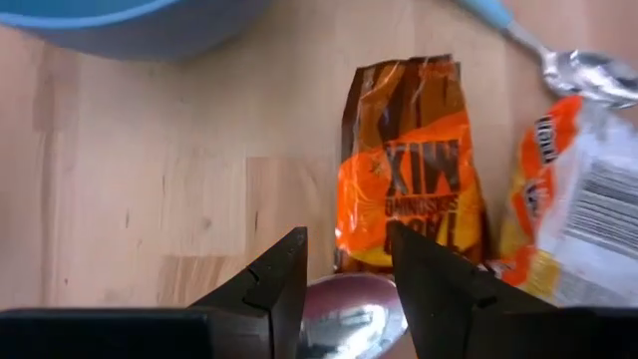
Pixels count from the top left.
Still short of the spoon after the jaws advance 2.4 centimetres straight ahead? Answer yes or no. No
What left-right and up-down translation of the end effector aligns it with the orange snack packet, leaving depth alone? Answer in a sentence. The sideways and vertical offset from the gripper's axis to the orange snack packet is 2.6 centimetres to the right and 1.4 centimetres up.
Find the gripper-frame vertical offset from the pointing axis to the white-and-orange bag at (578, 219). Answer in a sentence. In the gripper's frame, the white-and-orange bag sits relative to its pointing line, up or down, at 0.9 centimetres up.
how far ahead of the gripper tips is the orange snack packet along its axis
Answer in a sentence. The approach depth from the fingertips to the orange snack packet is about 3.3 centimetres.
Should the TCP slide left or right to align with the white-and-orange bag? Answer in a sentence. The side of the gripper that the white-and-orange bag is on is the right.
